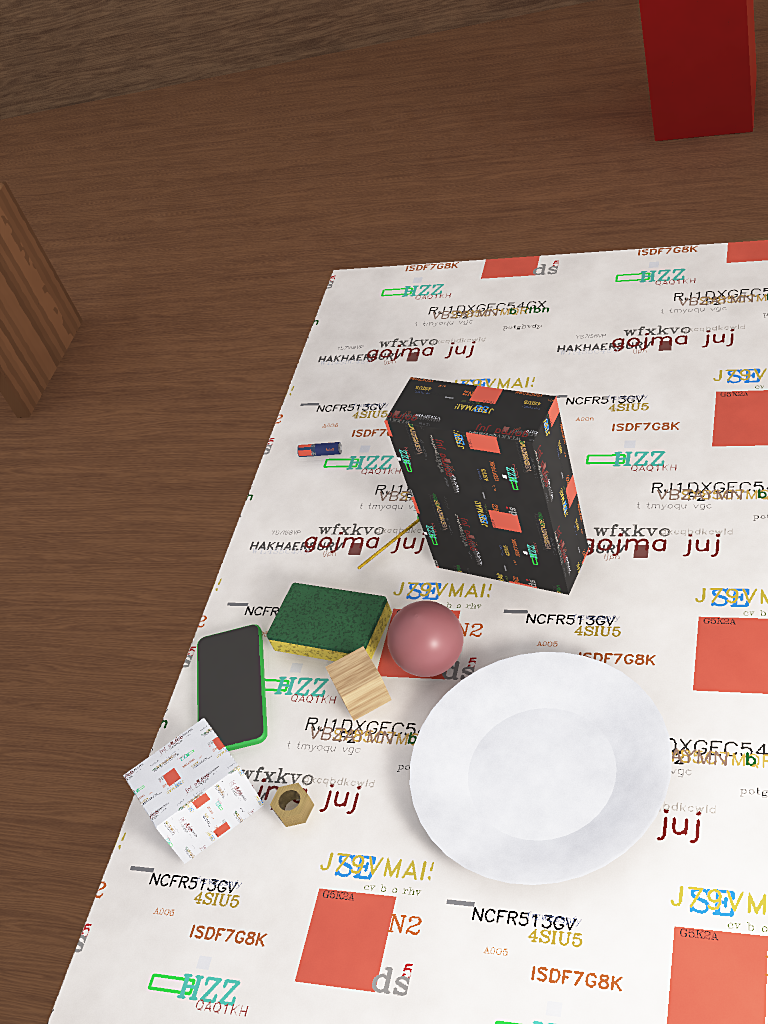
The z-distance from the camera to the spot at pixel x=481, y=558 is 49 in.
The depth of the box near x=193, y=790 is 43 in.
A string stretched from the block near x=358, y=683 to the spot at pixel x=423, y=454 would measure 9 in.
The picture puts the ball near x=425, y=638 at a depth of 45 in.
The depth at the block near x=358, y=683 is 46 in.
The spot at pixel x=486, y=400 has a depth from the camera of 44 in.
